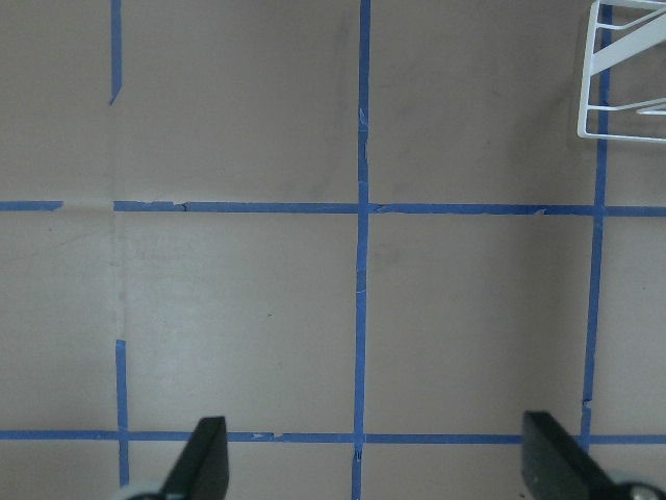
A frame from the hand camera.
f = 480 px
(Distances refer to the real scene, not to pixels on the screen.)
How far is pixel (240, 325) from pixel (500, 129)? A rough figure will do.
33 cm

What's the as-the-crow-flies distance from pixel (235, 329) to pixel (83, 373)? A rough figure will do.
16 cm

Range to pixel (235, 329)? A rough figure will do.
50 cm

